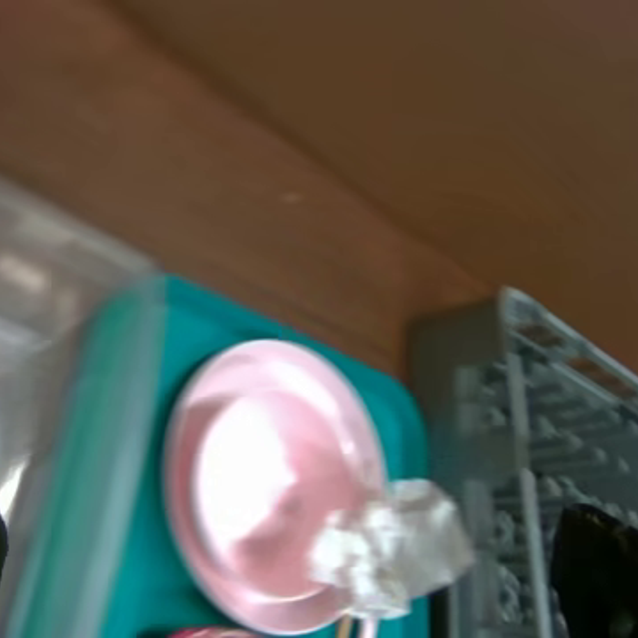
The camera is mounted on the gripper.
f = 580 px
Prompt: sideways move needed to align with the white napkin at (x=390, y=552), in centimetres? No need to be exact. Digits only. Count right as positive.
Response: 7

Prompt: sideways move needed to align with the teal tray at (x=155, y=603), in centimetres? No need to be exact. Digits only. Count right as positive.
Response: -7

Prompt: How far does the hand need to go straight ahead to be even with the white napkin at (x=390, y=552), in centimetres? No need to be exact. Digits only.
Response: 17

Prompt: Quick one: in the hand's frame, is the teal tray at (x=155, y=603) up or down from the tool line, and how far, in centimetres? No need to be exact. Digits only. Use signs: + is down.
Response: 20

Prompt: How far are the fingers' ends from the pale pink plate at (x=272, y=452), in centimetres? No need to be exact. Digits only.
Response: 30

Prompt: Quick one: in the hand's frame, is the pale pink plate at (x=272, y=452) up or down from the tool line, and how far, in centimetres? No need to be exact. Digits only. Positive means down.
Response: 18

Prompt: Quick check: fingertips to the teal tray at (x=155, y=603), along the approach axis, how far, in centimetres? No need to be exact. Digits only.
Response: 14

